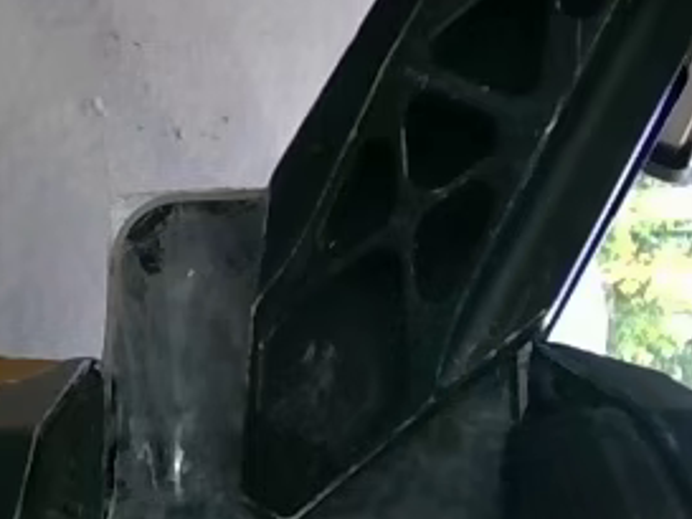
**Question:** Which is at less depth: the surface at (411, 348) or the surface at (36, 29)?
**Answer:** the surface at (411, 348)

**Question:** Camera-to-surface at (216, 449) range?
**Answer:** 3.5 inches

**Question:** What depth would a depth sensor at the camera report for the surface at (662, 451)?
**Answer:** 2.8 inches

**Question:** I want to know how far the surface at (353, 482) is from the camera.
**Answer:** 3.4 inches

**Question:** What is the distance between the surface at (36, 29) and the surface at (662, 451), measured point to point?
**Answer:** 6.0 inches

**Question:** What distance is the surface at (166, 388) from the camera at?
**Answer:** 3.6 inches

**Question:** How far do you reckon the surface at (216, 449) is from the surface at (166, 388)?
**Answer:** 0.3 inches

